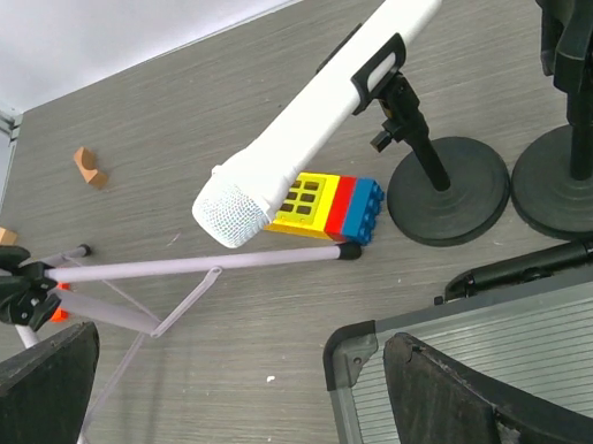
**Question:** With respect to the white microphone at 243,192, is the black round-based holder at 585,171 on the right or the left as seen in the photo?
**Answer:** Right.

**Question:** In the direction the gripper is pointing, would moving 40 centimeters take the fingertips beyond the white microphone at 243,192?
**Answer:** Yes.

